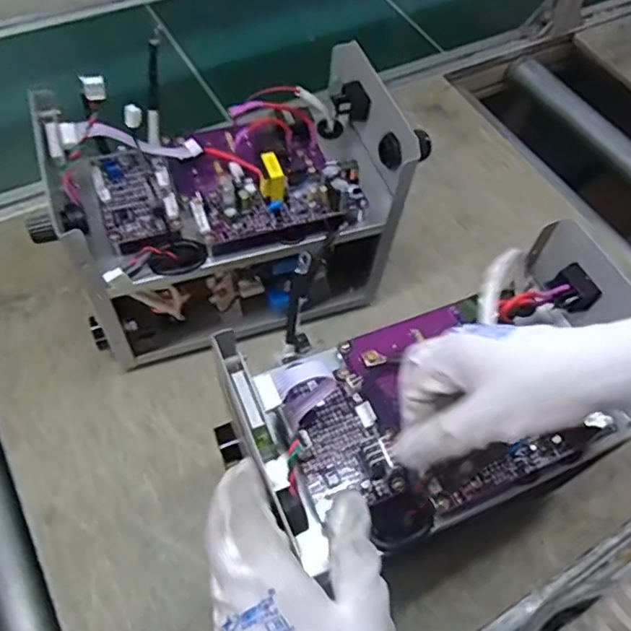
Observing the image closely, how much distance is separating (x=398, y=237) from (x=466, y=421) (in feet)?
1.34

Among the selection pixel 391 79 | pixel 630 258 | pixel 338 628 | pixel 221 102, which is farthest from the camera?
pixel 391 79

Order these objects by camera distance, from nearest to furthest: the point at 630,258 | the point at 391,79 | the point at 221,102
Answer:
1. the point at 630,258
2. the point at 221,102
3. the point at 391,79

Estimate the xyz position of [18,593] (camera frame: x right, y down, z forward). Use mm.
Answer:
(-249, 234, 484)

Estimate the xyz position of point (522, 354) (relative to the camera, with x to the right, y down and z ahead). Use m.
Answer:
(0.106, 0.020, 0.296)

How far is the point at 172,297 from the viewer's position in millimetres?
525

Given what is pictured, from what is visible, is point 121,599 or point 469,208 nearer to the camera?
point 121,599

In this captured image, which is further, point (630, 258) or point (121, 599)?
point (630, 258)

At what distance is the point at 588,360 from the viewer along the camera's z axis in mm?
282

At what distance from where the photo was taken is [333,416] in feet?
1.27

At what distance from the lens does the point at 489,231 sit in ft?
2.31

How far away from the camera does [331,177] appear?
1.560ft

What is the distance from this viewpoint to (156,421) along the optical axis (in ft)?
1.81

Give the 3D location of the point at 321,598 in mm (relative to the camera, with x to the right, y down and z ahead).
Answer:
(3, 132, 269)

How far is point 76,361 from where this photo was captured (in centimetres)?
57.9

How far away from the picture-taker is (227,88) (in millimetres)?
834

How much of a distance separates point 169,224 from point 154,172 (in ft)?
0.19

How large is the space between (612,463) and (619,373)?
0.34 meters

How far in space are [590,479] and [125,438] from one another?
44.3 centimetres

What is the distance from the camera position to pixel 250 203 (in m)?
0.48

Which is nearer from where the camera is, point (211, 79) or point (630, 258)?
point (630, 258)

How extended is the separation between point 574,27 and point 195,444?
2.952 feet

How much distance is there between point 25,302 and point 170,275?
238 mm
